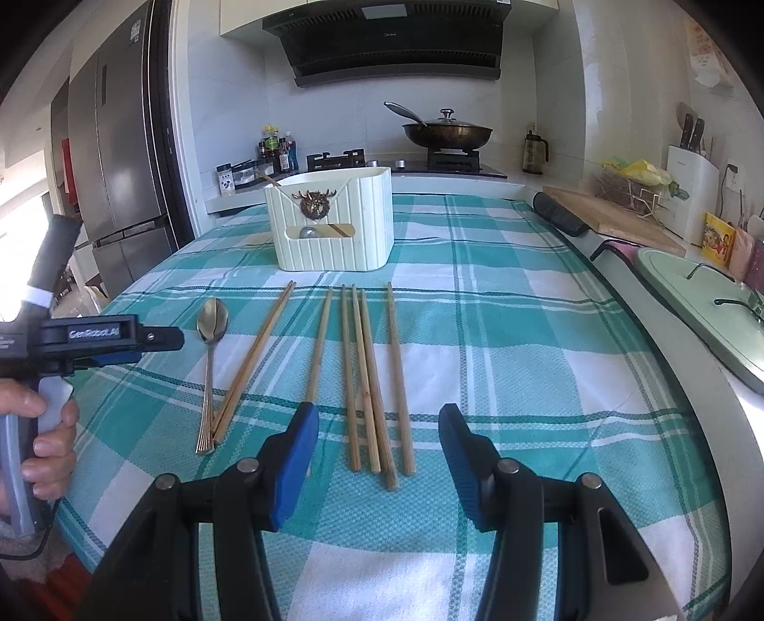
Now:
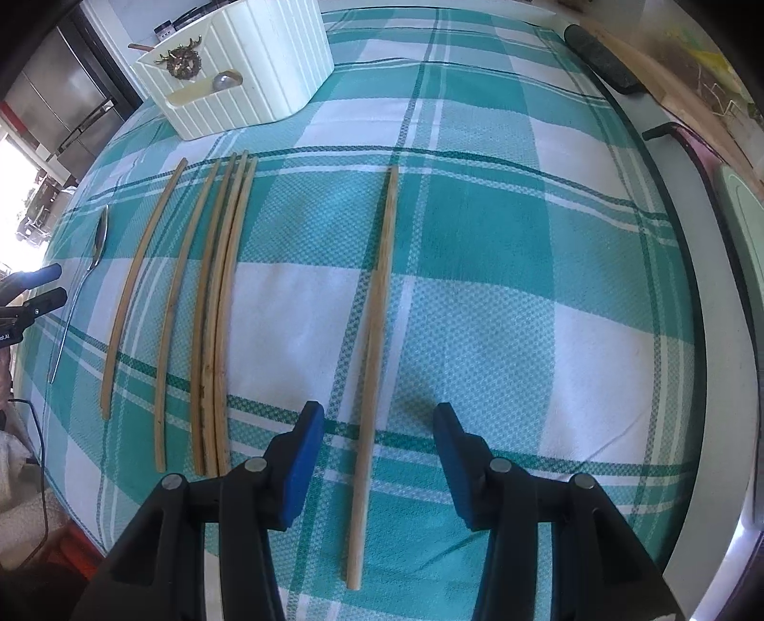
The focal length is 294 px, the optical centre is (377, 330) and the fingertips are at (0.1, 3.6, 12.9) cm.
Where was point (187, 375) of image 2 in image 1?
[340, 404]
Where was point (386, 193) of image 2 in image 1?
[459, 312]
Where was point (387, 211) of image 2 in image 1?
[463, 320]
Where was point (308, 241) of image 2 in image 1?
[422, 333]
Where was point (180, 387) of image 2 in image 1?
[332, 412]
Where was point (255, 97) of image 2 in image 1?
[358, 249]
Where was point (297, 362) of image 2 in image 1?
[433, 391]
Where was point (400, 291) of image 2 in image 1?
[483, 354]
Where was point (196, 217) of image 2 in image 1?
[326, 316]
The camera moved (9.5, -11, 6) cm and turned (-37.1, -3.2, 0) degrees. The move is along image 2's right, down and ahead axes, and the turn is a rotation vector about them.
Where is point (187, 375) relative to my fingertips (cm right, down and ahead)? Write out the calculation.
Same point in image 1: (340, 404)
Lens distortion: too large to triangulate
Depth by eye ≈ 14.4 cm
Right of the camera ≈ -11.0 cm
Down from the camera ≈ 2.6 cm
From the fingertips = (right, down, depth) - fingertips = (-11.0, 2.6, 14.4) - (0.1, 3.6, 12.9) = (-11.1, -1.0, 1.5) cm
Would the fingertips close on that exact spot? no
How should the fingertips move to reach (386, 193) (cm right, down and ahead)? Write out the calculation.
Same point in image 1: (459, 312)
Lens distortion: small
Without the rotation = (459, 312) rotated by (37.1, 3.2, 0) degrees = (507, 75)
Shift in x = 507 - 386 = 121 px
Pixels from centre = 507 - 377 = 130 px
Depth = (focal length * move right - pixels from centre * move ahead) / shift = (294 * 9.5 - 130 * 6) / 121 = (2793 - 780) / 121 = 2013 / 121 = 16.6 cm
Right of the camera ≈ 0.6 cm
Down from the camera ≈ -8.4 cm
From the fingertips = (right, down, depth) - fingertips = (0.6, -8.4, 16.6) - (0.1, 3.6, 12.9) = (0.5, -12.0, 3.7) cm
Would the fingertips close on that exact spot? no
